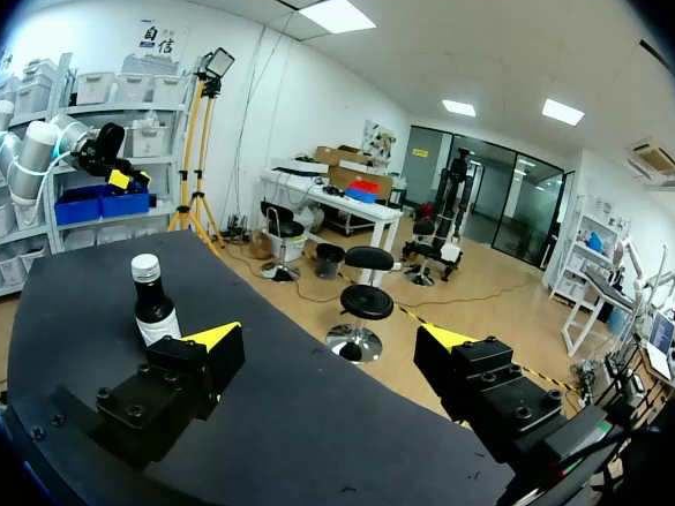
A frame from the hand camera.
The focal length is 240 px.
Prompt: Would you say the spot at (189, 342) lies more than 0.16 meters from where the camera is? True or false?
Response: False.

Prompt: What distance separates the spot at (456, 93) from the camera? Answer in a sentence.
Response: The spot at (456, 93) has a depth from the camera of 2.62 meters.

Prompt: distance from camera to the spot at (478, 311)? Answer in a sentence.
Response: The photo places the spot at (478, 311) at a depth of 1.99 meters.

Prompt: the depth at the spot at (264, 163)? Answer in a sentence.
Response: Seen from the camera, the spot at (264, 163) lies at a depth of 2.50 meters.

